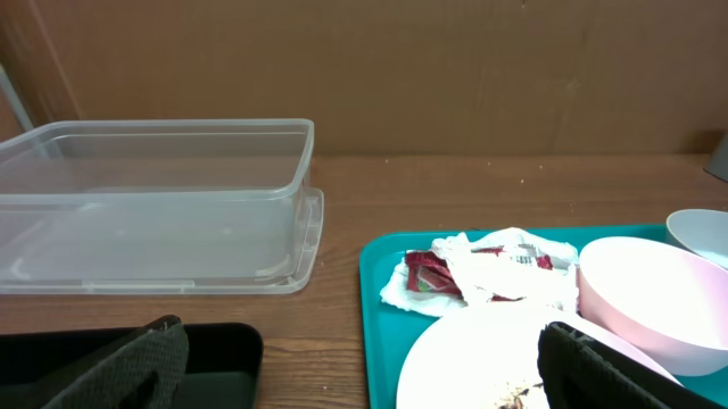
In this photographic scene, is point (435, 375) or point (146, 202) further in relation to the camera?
point (146, 202)

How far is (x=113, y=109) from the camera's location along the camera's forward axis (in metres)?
0.580

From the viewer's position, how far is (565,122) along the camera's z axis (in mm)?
593

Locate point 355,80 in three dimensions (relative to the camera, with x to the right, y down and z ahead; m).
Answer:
(-0.015, -0.190, 0.556)

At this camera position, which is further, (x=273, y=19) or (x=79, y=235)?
(x=273, y=19)

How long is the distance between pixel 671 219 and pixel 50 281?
1.962 feet

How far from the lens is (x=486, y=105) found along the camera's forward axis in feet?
1.894

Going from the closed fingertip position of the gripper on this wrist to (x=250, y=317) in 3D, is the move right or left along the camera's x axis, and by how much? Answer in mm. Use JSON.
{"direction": "left", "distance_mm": 97}

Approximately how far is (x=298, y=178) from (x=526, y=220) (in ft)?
0.940

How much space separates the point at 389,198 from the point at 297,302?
21.0 centimetres

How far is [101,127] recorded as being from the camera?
44.0 cm

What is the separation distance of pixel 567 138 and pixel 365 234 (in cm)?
40.8

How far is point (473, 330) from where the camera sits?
0.269 meters

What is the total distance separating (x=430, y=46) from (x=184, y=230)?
1.352ft

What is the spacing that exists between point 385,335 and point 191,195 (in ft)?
0.623

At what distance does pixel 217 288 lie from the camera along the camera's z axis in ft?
1.109

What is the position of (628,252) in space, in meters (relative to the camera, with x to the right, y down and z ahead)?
(0.236, 0.042, 0.327)

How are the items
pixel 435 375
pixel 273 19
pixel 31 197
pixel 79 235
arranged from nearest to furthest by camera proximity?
pixel 435 375, pixel 31 197, pixel 79 235, pixel 273 19

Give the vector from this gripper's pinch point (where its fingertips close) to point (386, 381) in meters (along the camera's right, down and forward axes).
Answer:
(0.016, 0.089, 0.163)

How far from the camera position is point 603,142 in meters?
0.614

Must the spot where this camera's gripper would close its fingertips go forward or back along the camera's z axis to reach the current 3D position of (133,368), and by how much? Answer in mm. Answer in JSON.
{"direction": "back", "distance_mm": 22}

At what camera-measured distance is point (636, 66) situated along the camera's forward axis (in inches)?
21.63

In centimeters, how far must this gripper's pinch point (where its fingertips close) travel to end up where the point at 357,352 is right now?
20.6

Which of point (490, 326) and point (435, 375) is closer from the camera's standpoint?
point (435, 375)

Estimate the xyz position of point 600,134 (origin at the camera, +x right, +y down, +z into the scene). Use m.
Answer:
(0.389, -0.119, 0.606)

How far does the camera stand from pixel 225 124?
1.423ft

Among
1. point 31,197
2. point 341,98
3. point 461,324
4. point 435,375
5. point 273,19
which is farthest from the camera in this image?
point 341,98
